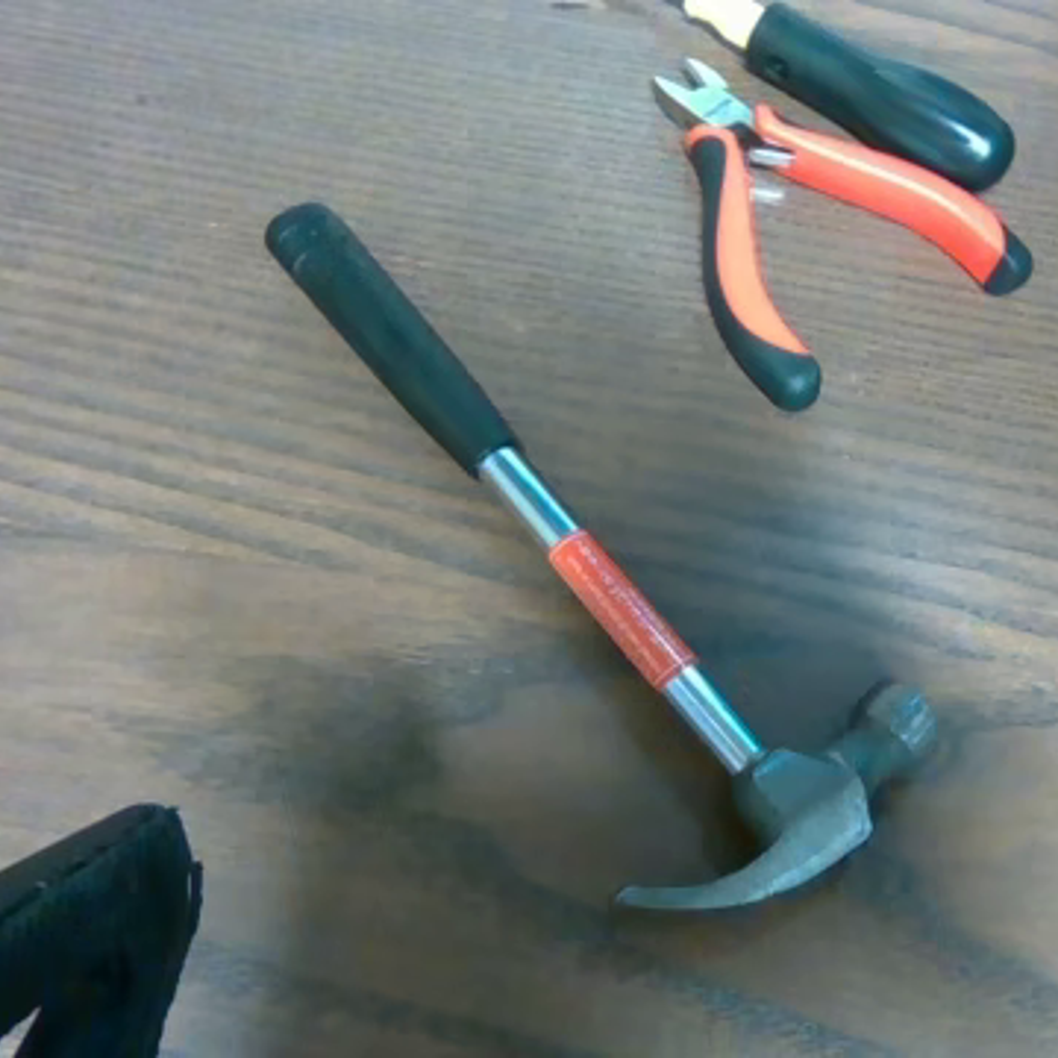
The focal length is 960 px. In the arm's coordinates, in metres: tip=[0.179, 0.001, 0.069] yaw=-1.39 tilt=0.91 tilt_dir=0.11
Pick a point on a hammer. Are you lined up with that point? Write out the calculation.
Hammer: at (803, 792)
Where the gripper would land, going straight down: (614, 922)
Error right in the picture ≈ 0.031 m
Error up in the picture ≈ 0.021 m
Picture right, in the arm's axes = (cos(yaw), sin(yaw)) = (cos(-1.39), sin(-1.39)) = (0.180, -0.984)
Picture up, in the arm's axes = (-sin(yaw), cos(yaw)) = (0.984, 0.180)
Move = error right × picture right + error up × picture up = 0.031 × (0.180, -0.984) + 0.021 × (0.984, 0.180) = (0.026, -0.027) m
New position = tip + move = (0.179, 0.001) + (0.026, -0.027) = (0.205, -0.026) m
Length of the move = √(0.026² + (-0.027)²) = 0.037 m
Lined up (within 0.02 m)? 0.037 ≥ 0.02, so no
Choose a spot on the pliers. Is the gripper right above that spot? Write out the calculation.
Pliers: at (745, 133)
Where the gripper would land, going straight down: (614, 922)
Error right in the picture ≈ 0.028 m
Error up in the picture ≈ 0.186 m
Picture right, in the arm's axes = (cos(yaw), sin(yaw)) = (cos(-1.39), sin(-1.39)) = (0.180, -0.984)
Picture up, in the arm's axes = (-sin(yaw), cos(yaw)) = (0.984, 0.180)
Move = error right × picture right + error up × picture up = 0.028 × (0.180, -0.984) + 0.186 × (0.984, 0.180) = (0.188, 0.006) m
New position = tip + move = (0.179, 0.001) + (0.188, 0.006) = (0.367, 0.007) m
Length of the move = √(0.188² + 0.006²) = 0.188 m
Lined up (within 0.02 m)? 0.188 ≥ 0.02, so no
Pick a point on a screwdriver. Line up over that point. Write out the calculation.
Screwdriver: at (912, 116)
Where the gripper would land, going straight down: (614, 922)
Error right in the picture ≈ 0.070 m
Error up in the picture ≈ 0.189 m
Picture right, in the arm's axes = (cos(yaw), sin(yaw)) = (cos(-1.39), sin(-1.39)) = (0.180, -0.984)
Picture up, in the arm's axes = (-sin(yaw), cos(yaw)) = (0.984, 0.180)
Move = error right × picture right + error up × picture up = 0.070 × (0.180, -0.984) + 0.189 × (0.984, 0.180) = (0.199, -0.035) m
New position = tip + move = (0.179, 0.001) + (0.199, -0.035) = (0.378, -0.034) m
Length of the move = √(0.199² + (-0.035)²) = 0.202 m
Lined up before moving (within 0.02 m)? 0.202 ≥ 0.02, so no
